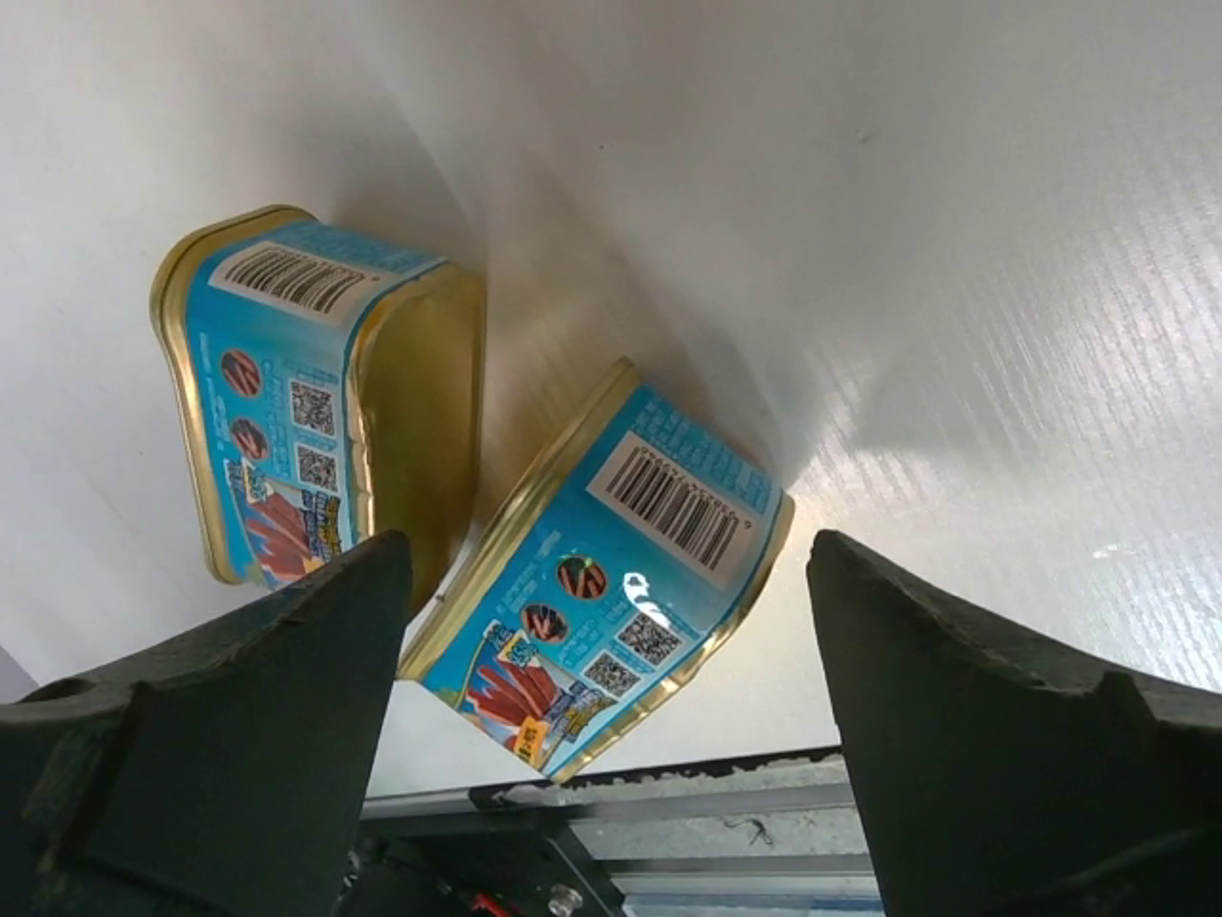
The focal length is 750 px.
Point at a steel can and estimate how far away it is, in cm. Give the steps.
Position in the image: (634, 543)
Endpoints: (501, 508), (695, 668)
Size in pixels = sqrt((695 - 501)^2 + (668 - 508)^2) = 251 px
Actual size ≈ 5.0 cm
Distance from the camera = focal length * actual size / size in pixels = 750 * 5.0 / 251 = 14.9 cm
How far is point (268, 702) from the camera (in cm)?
8.6
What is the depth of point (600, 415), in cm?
14.7
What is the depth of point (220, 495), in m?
0.180
